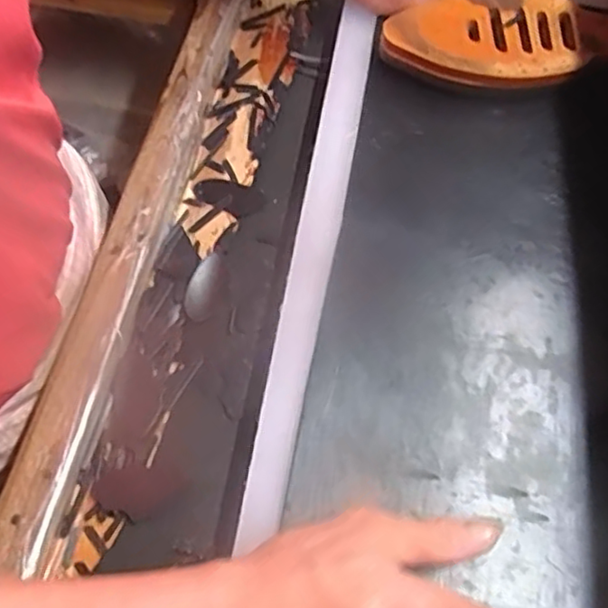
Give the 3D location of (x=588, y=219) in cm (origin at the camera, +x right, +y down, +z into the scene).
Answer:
(19.5, -5.8, 43.4)

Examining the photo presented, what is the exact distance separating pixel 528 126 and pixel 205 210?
24.8 centimetres

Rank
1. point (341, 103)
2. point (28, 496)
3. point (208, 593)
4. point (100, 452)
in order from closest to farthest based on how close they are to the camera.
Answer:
point (208, 593) < point (28, 496) < point (100, 452) < point (341, 103)

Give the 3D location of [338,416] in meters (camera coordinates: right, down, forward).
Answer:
(0.019, 0.064, 0.356)

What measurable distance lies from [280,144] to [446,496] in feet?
1.000

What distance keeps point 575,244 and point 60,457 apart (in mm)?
357

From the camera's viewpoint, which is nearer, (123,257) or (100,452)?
(100,452)

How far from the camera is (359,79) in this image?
49.7 cm

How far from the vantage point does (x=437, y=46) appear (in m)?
0.478

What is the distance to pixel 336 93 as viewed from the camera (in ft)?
1.614

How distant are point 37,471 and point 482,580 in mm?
250

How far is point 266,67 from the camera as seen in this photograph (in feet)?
1.841

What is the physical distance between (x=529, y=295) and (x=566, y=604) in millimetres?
181

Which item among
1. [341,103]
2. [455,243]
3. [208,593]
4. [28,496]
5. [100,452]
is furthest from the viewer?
[341,103]

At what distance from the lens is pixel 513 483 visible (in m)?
0.343

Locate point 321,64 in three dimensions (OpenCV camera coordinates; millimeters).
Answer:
(15, -205, 549)

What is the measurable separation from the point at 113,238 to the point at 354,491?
237mm

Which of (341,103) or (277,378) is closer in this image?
(277,378)

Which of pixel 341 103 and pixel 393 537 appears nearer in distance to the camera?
pixel 393 537

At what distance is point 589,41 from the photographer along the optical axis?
495 mm

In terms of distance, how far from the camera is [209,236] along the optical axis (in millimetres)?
471

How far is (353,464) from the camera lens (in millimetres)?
344

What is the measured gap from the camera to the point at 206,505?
0.368 metres
